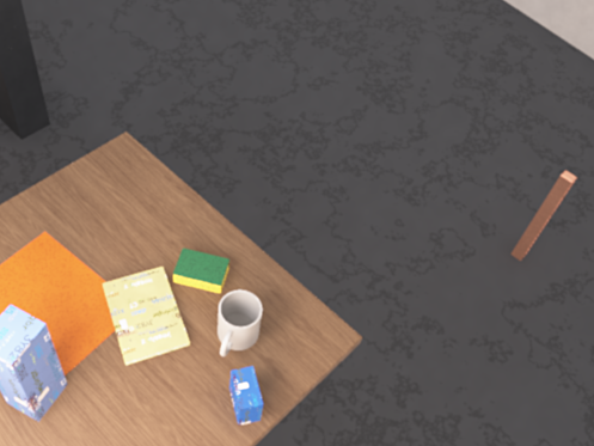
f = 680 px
Operator: What's the camera's distance to the book at pixel (145, 315)?
(a) 1.2 m
(b) 2.5 m
Robot: (a) 1.2 m
Operator: How much is the distance from the box at pixel (245, 395) to the sponge at pixel (201, 270)?
(a) 0.3 m
(b) 0.5 m
Robot: (a) 0.3 m
Operator: I need the actual distance from the book at pixel (145, 315) to the spot at pixel (246, 227), not the on-screen one.
(a) 3.4 m
(b) 1.2 m
(c) 2.1 m
(d) 5.6 m
Robot: (b) 1.2 m
